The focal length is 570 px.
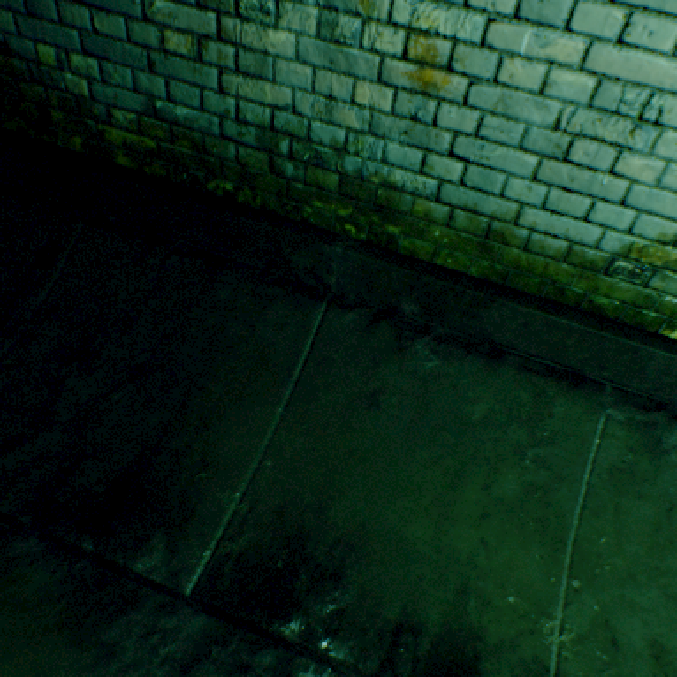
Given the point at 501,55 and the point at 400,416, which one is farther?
the point at 400,416

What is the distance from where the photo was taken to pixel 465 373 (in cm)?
242

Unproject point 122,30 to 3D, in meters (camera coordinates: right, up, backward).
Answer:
(-0.85, 1.19, -2.29)

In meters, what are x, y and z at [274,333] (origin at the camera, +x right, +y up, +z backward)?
(-0.29, 0.01, -2.52)

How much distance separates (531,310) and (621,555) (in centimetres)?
101

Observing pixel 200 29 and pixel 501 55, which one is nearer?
pixel 501 55

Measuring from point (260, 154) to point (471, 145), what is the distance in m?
0.86

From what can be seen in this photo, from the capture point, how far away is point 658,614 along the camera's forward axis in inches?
79.6

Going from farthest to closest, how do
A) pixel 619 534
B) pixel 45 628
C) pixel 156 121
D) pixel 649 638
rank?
pixel 156 121 → pixel 619 534 → pixel 649 638 → pixel 45 628

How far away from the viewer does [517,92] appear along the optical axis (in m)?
1.97

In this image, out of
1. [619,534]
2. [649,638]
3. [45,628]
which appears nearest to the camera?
[45,628]

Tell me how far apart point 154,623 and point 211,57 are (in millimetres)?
2107

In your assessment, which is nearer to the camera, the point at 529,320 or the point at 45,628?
the point at 45,628

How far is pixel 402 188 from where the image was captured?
7.59 feet

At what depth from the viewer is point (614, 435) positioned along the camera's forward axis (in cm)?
232

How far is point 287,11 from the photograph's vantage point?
2049mm

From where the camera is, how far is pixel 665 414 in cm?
234

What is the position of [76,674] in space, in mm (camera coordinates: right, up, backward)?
(-870, -1120, -1758)

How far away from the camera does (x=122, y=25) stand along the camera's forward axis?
228 centimetres

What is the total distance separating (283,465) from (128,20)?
6.00 ft

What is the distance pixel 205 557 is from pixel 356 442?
0.75 meters

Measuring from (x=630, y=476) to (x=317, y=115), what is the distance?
6.15 ft

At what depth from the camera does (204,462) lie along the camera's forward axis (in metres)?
2.23
